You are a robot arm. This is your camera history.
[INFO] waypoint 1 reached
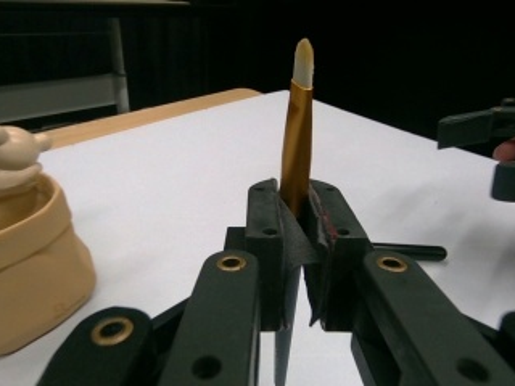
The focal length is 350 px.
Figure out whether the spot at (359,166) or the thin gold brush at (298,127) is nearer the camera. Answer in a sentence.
The thin gold brush at (298,127) is closer.
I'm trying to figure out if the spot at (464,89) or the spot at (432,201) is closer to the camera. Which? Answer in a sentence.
Pretty sure it's the spot at (432,201).
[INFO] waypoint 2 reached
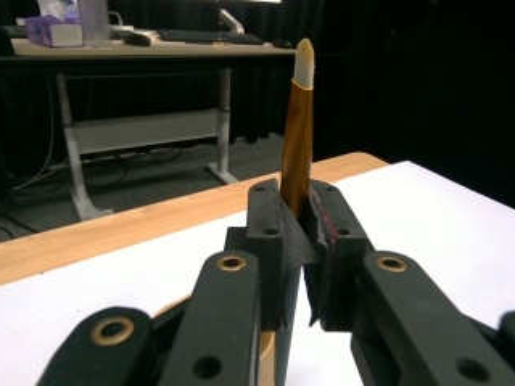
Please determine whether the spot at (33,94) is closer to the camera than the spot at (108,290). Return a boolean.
false
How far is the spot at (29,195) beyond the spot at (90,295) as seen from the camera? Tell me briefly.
Something like 139.0 centimetres.
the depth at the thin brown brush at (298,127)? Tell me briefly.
Roughly 9.9 centimetres.
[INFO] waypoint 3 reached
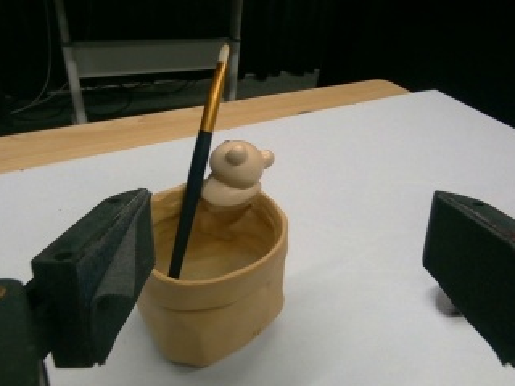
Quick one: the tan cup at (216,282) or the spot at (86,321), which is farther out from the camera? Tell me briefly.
The tan cup at (216,282).
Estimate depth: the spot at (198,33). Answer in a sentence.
The spot at (198,33) sits about 160.9 centimetres away.
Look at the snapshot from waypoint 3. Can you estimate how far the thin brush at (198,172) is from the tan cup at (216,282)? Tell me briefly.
Straight line: 6.1 centimetres.
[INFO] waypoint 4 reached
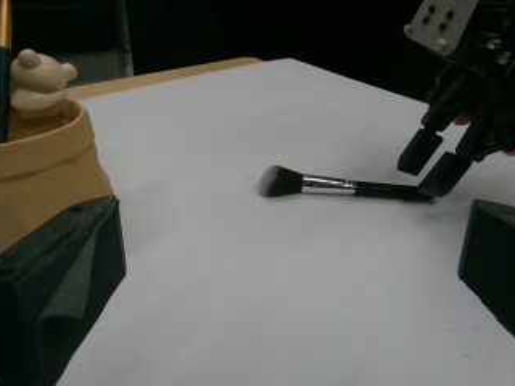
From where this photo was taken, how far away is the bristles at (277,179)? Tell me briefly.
Maybe 28.4 centimetres.
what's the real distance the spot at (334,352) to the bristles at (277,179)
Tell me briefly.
About 14.1 centimetres.
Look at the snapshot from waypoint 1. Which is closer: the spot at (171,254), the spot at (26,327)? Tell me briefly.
Should be the spot at (26,327).
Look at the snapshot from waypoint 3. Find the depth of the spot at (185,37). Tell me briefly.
159.5 centimetres or so.
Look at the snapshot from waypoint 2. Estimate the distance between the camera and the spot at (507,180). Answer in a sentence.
It's roughly 111.5 centimetres from the lens.
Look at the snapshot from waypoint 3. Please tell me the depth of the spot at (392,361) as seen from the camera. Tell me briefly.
Around 20.6 centimetres.
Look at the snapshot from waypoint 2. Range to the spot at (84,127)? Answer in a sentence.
I'd say 151.0 centimetres.
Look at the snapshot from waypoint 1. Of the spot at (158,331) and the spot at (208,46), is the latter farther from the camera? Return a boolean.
true
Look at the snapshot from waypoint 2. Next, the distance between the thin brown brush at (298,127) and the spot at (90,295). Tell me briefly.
About 29.0 centimetres apart.
